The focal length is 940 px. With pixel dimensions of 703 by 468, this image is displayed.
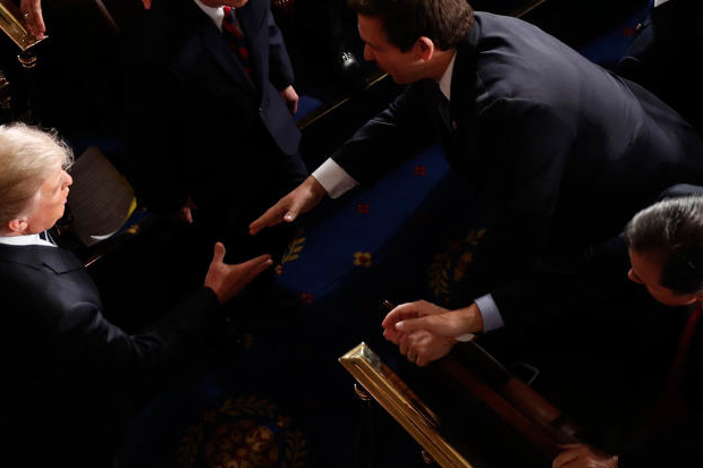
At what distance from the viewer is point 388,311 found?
2204 mm

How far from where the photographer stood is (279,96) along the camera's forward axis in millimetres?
3229

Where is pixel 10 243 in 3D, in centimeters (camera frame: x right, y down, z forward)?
(-82, 2, 223)

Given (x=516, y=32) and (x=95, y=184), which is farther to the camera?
(x=95, y=184)

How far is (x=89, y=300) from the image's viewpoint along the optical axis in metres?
2.33

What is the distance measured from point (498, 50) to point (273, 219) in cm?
85

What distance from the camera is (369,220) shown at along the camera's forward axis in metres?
3.84

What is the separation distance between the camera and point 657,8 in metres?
3.13

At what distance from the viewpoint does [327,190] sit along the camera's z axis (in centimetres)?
290

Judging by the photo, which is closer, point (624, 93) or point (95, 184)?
point (624, 93)

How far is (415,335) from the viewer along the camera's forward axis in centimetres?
208

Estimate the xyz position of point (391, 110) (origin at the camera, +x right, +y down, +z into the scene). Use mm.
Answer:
(122, -377, 2877)

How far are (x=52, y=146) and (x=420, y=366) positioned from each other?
1053 millimetres

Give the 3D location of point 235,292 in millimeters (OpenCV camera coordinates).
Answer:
(-334, 170, 2694)

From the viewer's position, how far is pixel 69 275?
91.6 inches

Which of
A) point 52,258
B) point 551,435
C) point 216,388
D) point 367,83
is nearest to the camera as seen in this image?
point 551,435

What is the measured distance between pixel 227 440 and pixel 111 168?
1095mm

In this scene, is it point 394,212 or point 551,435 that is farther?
point 394,212

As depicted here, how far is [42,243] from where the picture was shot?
231 cm

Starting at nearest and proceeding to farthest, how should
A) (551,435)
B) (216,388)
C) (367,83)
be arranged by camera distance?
(551,435), (216,388), (367,83)

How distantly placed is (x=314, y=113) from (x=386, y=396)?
197 centimetres

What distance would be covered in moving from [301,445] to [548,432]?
1.43 metres

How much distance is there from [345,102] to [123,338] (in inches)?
72.7
